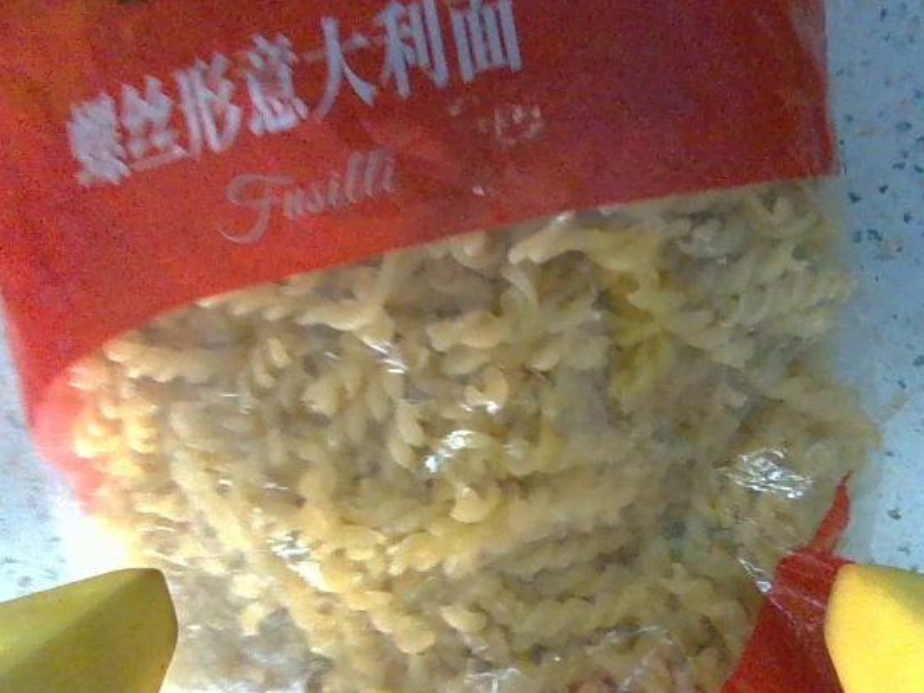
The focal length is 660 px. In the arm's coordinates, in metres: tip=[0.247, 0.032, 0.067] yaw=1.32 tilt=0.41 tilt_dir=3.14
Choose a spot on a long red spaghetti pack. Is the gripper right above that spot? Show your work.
Long red spaghetti pack: pixel (424, 277)
Spot straight below the gripper: (507, 559)
Gap right in the image ≈ -0.012 m
Gap up in the image ≈ 0.046 m
Image right, in the arm's axes = (cos(yaw), sin(yaw)) = (cos(1.32), sin(1.32)) = (0.248, 0.969)
Image up, in the arm's axes = (-sin(yaw), cos(yaw)) = (-0.969, 0.248)
Move = gap right × image right + gap up × image up = -0.012 × (0.248, 0.969) + 0.046 × (-0.969, 0.248) = (-0.048, 0.000) m
Target = tip + move = (0.247, 0.032) + (-0.048, 0.000) = (0.199, 0.032) m
Distance to move = √((-0.048)² + 0.000²) = 0.048 m
Lined up (within 0.02 m)? 0.048 ≥ 0.02, so no
